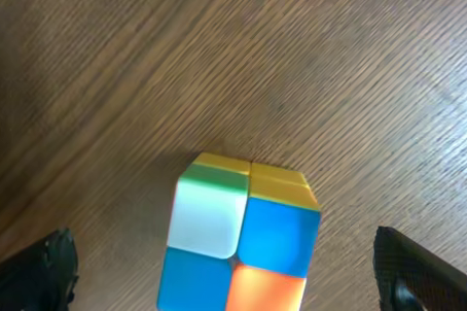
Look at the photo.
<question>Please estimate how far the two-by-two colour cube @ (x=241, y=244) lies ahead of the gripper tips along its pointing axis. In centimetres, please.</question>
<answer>1.4 centimetres.</answer>
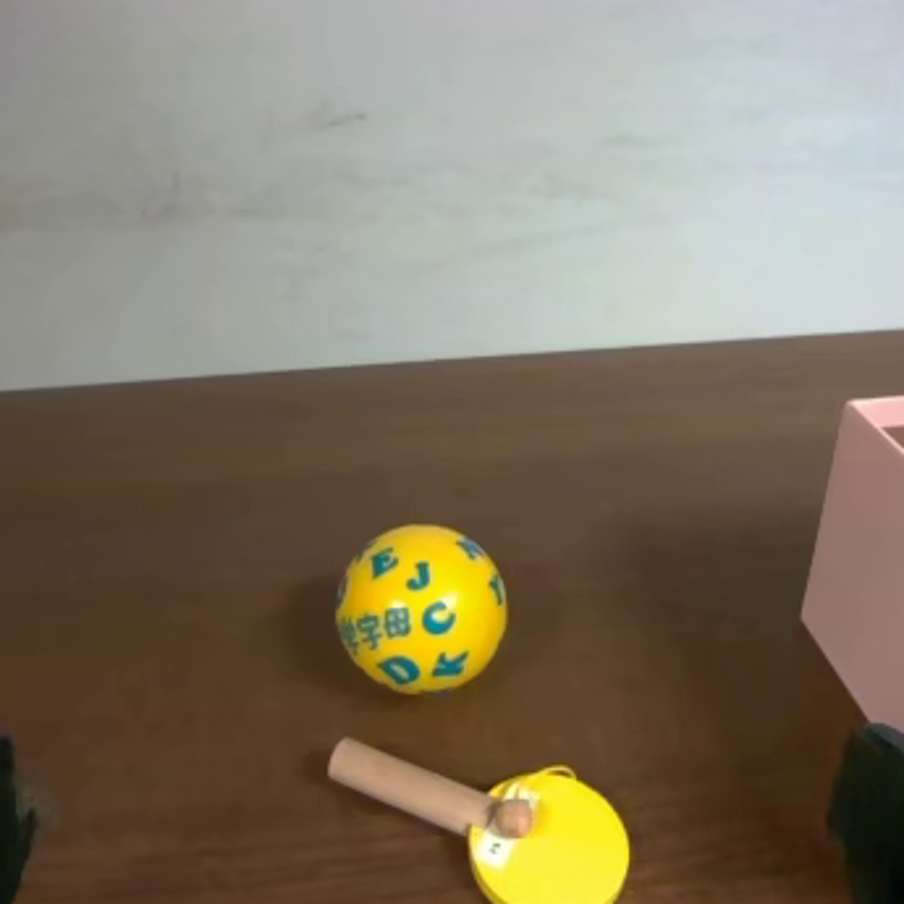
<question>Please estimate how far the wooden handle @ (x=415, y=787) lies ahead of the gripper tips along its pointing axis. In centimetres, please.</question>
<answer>13.6 centimetres.</answer>
